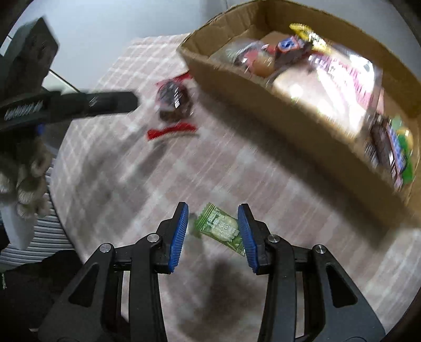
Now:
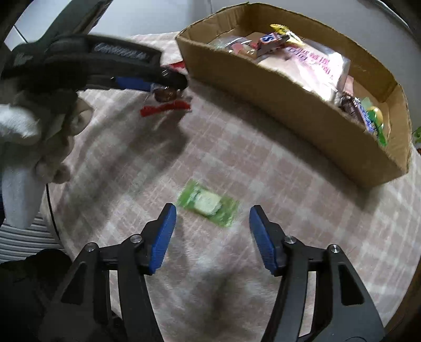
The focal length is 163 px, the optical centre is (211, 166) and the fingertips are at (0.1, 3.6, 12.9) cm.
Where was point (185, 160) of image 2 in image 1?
[192, 190]
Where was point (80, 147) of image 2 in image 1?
[92, 165]
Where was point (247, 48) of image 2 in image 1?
[263, 55]
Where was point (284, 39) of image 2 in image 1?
[307, 46]
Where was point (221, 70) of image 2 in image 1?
[230, 89]
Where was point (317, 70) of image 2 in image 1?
[345, 87]
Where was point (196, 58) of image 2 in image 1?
[202, 73]
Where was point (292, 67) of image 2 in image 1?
[317, 82]
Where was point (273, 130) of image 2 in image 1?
[290, 160]
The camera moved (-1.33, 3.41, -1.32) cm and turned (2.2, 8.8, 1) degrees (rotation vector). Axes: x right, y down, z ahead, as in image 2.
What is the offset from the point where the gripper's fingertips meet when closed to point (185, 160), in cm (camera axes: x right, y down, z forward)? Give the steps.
Match in image 1: (192, 190)
Lens distortion: small
Corrected for the turn = (192, 190) rotated by (-2.2, -8.8, -1) degrees = (166, 198)
Parallax in y = 198 - 160 = 38 px
Pixels from centre = 198 - 166 = 32 px
Depth = (focal length * move down - pixels from centre * move ahead) / parallax = (163 * 3.41 - 32 * (-1.32)) / 38 = (555.83 - (-42.24)) / 38 = 598.07 / 38 = 15.7 cm
Right of the camera = (x - centre x) * depth / focal length = (185 - 211) * 15.7 / 163 = -2.5 cm
Down from the camera = (y - centre y) * depth / focal length = (160 - 166) * 15.7 / 163 = -0.6 cm
Offset = (right, down, depth) - fingertips = (-2.5, -0.6, 15.7) - (0.1, 3.6, 12.9) = (-2.6, -4.2, 2.8) cm
Between the fingers? no
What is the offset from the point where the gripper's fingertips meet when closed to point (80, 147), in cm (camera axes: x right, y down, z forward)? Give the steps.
Match in image 1: (92, 165)
Lens distortion: too large to triangulate
Depth by eye ≈ 18.5 cm
Right of the camera ≈ -19.6 cm
Down from the camera ≈ -2.9 cm
Offset = (right, down, depth) - fingertips = (-19.6, -2.9, 18.5) - (0.1, 3.6, 12.9) = (-19.7, -6.5, 5.6) cm
Between the fingers? no
